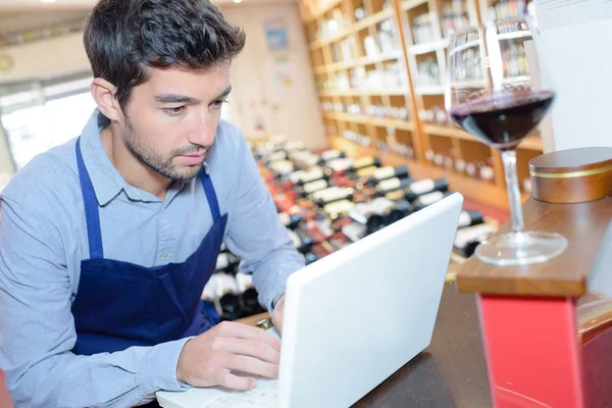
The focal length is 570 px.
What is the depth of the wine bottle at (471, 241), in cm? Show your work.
Edges: (458, 254), (491, 223)
Real size ≈ 22.3 cm
Size in the image = √((491 - 458)² + (254 - 223)²) = 45 px
Depth = focal length · real size / size in the image = 570 · 22.3 / 45 = 282.5 cm
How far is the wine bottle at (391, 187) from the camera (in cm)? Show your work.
Edges: (375, 193), (411, 179)
Real size ≈ 26.1 cm
Size in the image = √((411 - 375)² + (193 - 179)²) = 39 px
Depth = focal length · real size / size in the image = 570 · 26.1 / 39 = 381.5 cm
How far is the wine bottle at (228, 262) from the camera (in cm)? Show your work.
Edges: (216, 262), (239, 262)
Real size ≈ 12.5 cm
Size in the image = 239 - 216 = 23 px
Depth = focal length · real size / size in the image = 570 · 12.5 / 23 = 309.8 cm
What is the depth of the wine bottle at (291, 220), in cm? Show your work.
Edges: (279, 216), (303, 219)
Real size ≈ 15.1 cm
Size in the image = √((303 - 279)² + (219 - 216)²) = 24 px
Depth = focal length · real size / size in the image = 570 · 15.1 / 24 = 358.6 cm
